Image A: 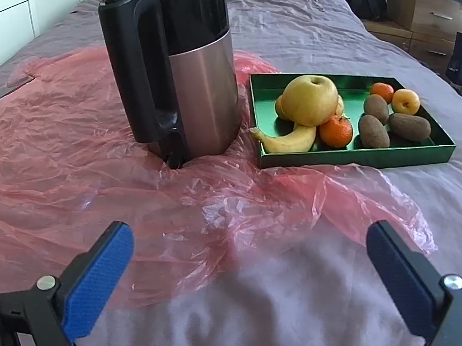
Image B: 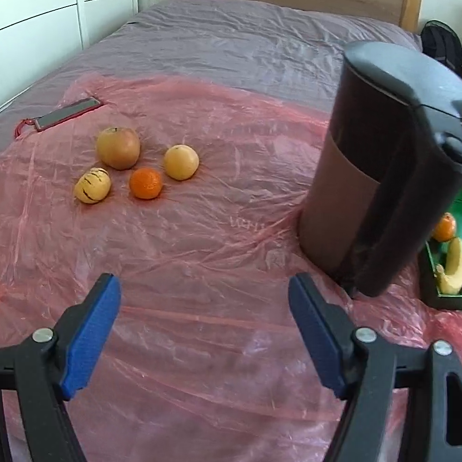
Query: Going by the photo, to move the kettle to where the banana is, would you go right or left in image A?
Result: right
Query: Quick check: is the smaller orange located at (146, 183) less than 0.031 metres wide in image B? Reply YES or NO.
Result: NO
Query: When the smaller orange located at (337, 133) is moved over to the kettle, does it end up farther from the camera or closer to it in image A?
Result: closer
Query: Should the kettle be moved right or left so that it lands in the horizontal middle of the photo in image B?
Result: left
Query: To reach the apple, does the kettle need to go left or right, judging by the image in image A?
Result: right
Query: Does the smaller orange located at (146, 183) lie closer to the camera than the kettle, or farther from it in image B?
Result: farther
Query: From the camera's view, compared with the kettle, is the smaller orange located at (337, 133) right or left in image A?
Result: right
